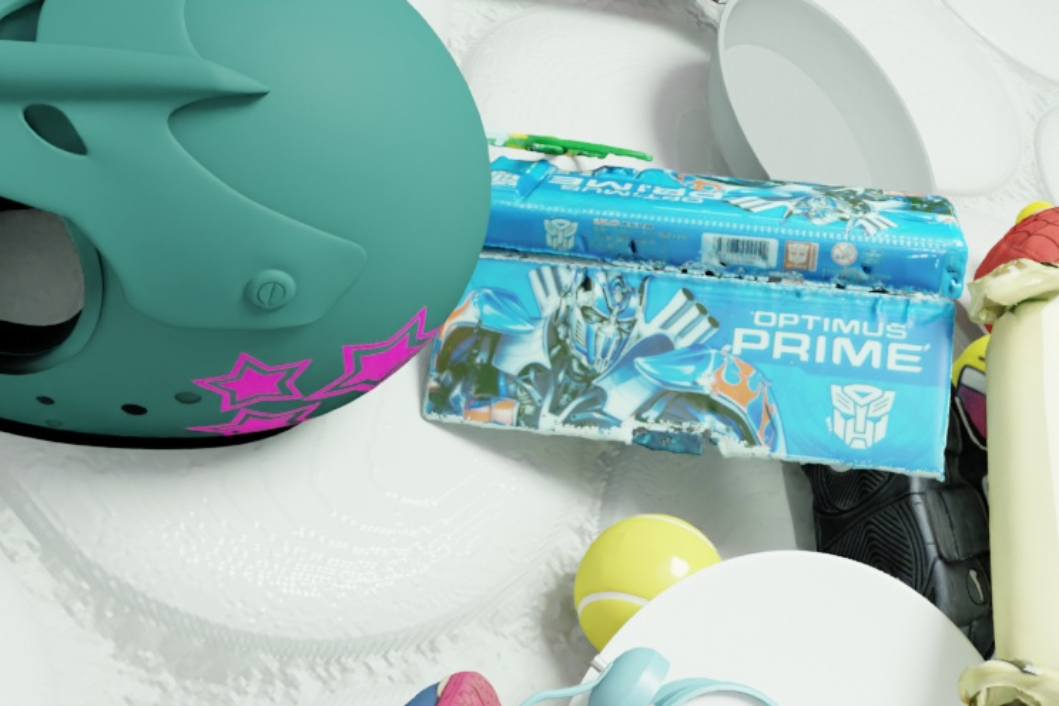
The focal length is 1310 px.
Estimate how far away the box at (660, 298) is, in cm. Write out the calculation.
Opposite edges: (430, 350), (949, 401)
Actual size ~ 24.7 cm
Size in the image = sqrt((949 - 430)**2 + (401 - 350)**2) = 521 px
Distance from the camera = focal length * actual size / size in the image = 1310 * 24.7 / 521 = 62.1 cm
